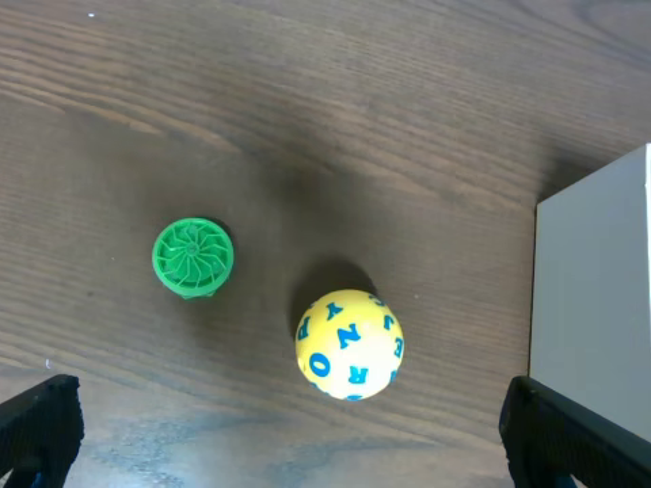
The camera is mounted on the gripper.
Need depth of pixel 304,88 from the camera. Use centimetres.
Measured from the camera, pixel 304,88 is 36.5 cm away.

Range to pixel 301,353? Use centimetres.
Measured from the camera, pixel 301,353 is 26.1 cm away.

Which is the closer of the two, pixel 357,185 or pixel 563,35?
Looking at pixel 357,185 and pixel 563,35, the camera sits closer to pixel 357,185.

